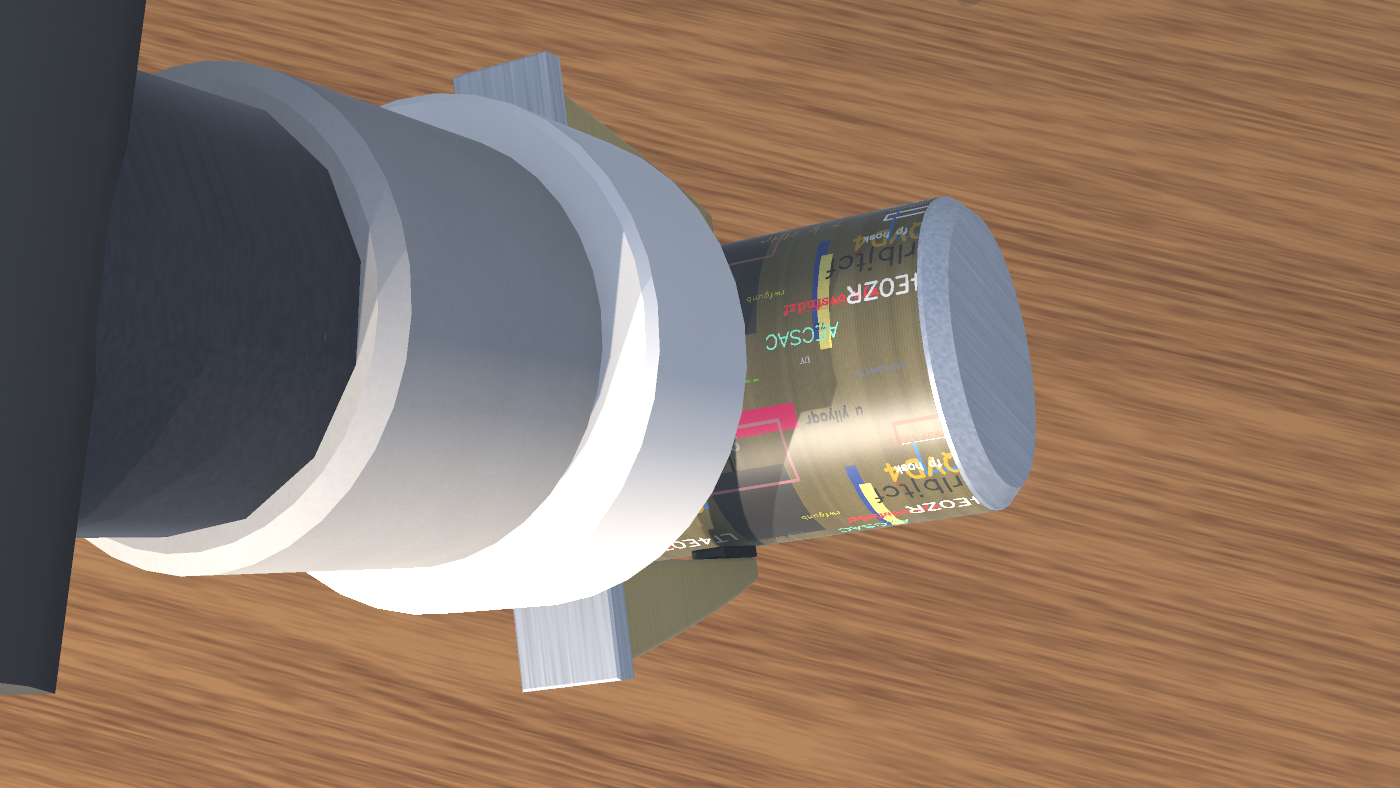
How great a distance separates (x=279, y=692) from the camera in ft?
1.873

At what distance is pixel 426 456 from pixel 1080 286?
37.6cm

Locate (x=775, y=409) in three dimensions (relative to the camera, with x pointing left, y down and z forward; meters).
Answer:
(-0.015, 0.003, 0.374)

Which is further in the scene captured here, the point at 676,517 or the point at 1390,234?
the point at 1390,234

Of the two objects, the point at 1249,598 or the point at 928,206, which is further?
the point at 1249,598

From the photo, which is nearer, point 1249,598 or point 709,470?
point 709,470

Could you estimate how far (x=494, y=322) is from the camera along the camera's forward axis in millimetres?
256

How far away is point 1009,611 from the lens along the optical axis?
1.868 ft

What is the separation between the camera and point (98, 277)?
193 mm

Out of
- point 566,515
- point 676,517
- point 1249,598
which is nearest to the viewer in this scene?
point 566,515

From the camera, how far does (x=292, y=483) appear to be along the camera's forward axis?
24.0cm

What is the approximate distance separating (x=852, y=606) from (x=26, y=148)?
42.0 cm

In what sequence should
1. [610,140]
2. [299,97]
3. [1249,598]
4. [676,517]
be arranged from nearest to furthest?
[299,97] → [676,517] → [610,140] → [1249,598]

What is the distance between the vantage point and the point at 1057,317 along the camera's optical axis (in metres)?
0.588

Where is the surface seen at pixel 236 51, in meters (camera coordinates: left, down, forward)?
(0.152, -0.112, 0.615)

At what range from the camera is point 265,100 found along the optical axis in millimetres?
246

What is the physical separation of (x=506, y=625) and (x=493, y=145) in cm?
29.7

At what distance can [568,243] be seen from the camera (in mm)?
283

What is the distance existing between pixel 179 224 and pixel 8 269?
0.117 ft

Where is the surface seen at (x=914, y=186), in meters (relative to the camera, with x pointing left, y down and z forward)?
(-0.068, -0.066, 0.599)

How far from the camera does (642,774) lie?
563 millimetres

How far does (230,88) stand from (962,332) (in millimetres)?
168

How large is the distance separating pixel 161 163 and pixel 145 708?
0.397 meters
